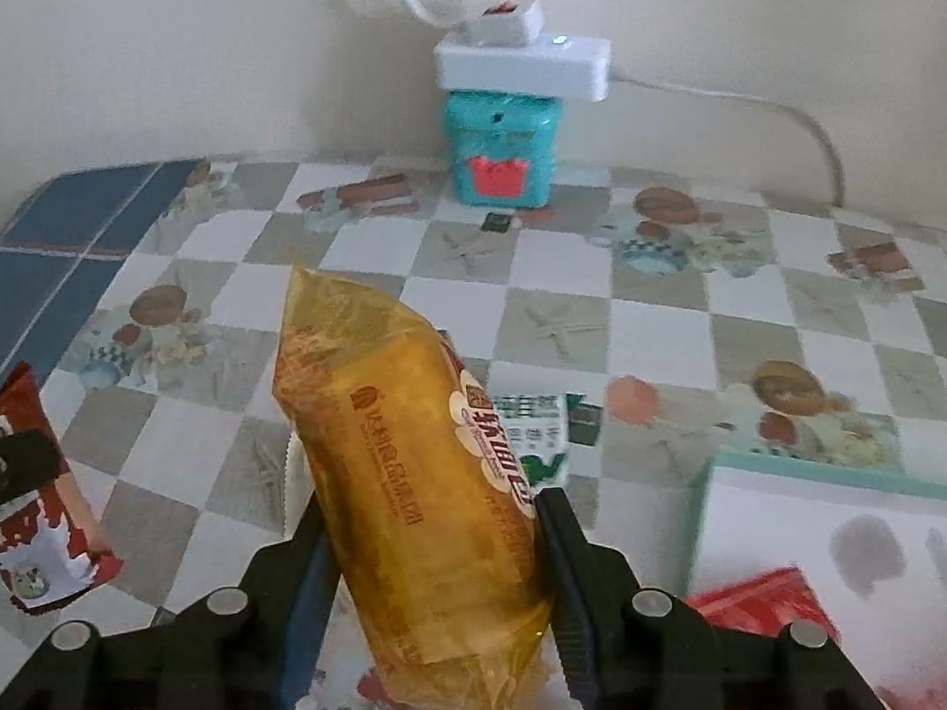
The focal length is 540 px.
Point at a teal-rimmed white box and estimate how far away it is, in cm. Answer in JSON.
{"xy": [863, 485], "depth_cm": 21.1}
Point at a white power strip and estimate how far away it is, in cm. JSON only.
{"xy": [525, 56], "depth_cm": 30.3}
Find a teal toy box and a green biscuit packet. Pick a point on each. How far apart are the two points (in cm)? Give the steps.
Teal toy box: pixel (501, 149), depth: about 34.9 cm
Green biscuit packet: pixel (532, 435), depth: about 25.0 cm
Gap in the image plane: about 17.8 cm
Depth gap = 34.9 - 25.0 = 9.9 cm
Distance = sqrt(gap in the image plane^2 + depth gap^2) = sqrt(17.8^2 + 9.9^2) = 20.4 cm
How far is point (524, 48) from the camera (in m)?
0.306
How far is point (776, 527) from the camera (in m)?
0.224
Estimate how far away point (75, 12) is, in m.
0.376
